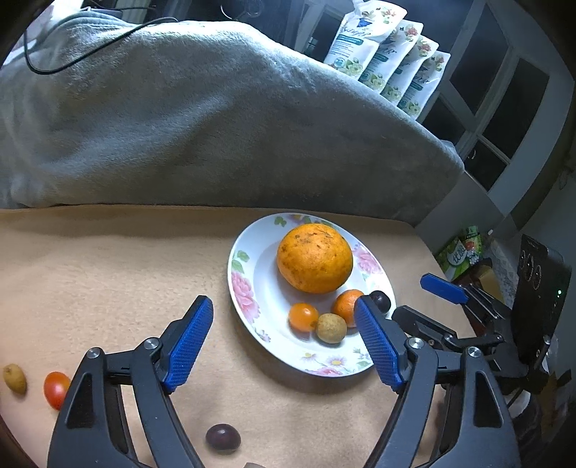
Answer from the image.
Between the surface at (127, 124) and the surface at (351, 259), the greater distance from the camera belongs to the surface at (351, 259).
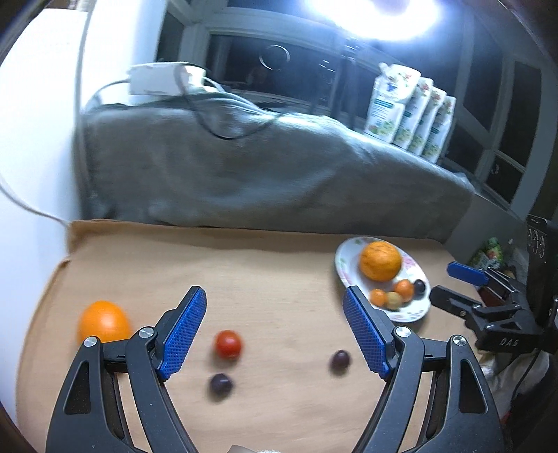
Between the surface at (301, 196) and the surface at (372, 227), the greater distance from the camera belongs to the surface at (372, 227).
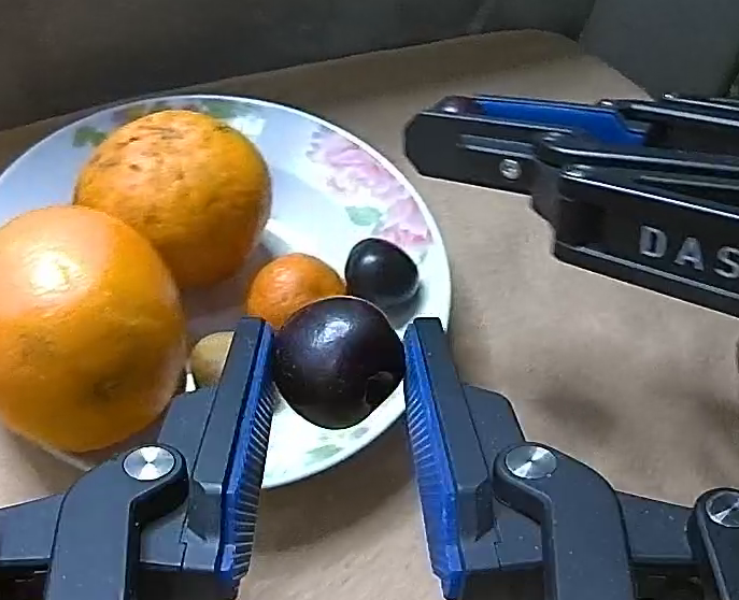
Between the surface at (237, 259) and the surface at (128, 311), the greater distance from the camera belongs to the surface at (237, 259).
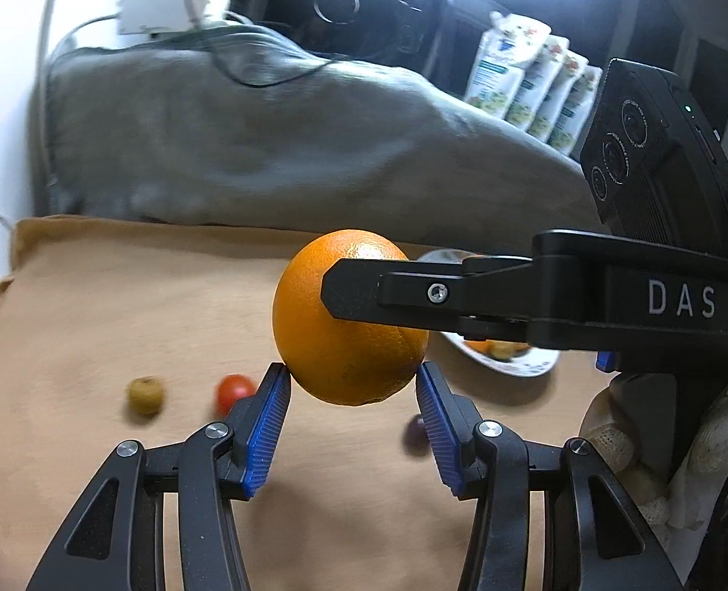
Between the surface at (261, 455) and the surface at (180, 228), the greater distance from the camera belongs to the surface at (180, 228).
